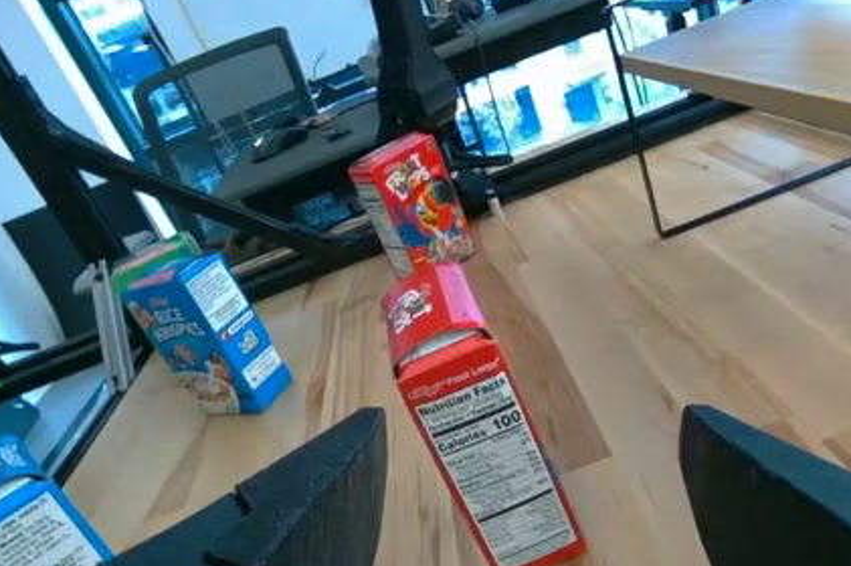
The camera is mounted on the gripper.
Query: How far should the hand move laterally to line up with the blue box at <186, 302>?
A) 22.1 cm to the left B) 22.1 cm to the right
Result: A
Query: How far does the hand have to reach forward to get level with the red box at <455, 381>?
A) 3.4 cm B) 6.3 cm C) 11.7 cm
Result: C
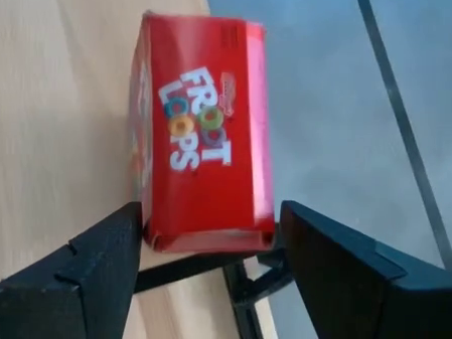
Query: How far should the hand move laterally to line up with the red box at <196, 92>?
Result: 0.7 cm to the left
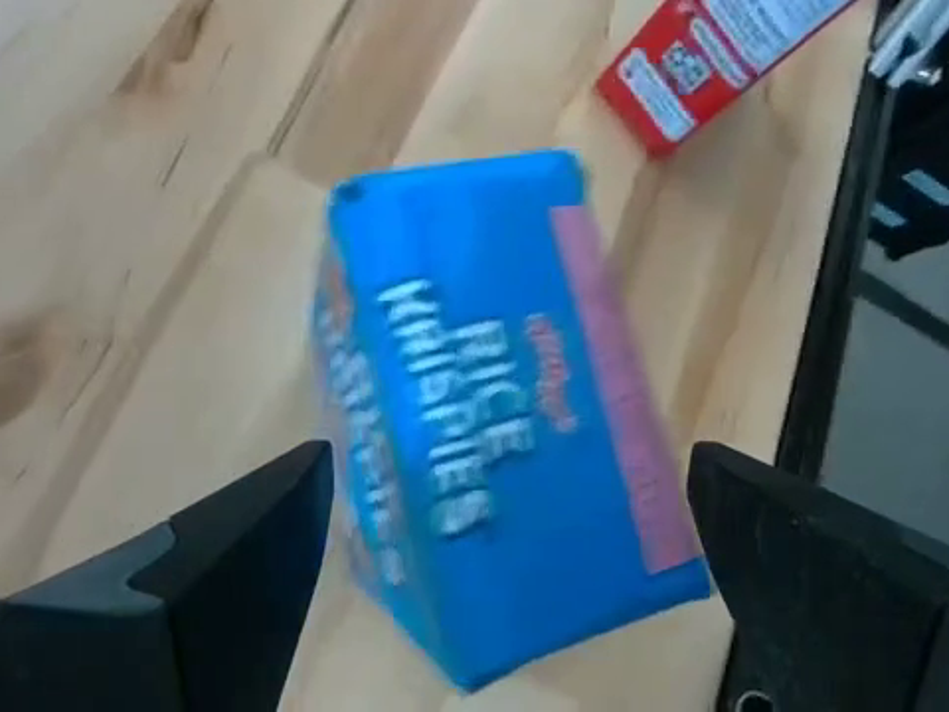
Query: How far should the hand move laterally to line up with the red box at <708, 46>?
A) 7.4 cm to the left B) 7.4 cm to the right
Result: B
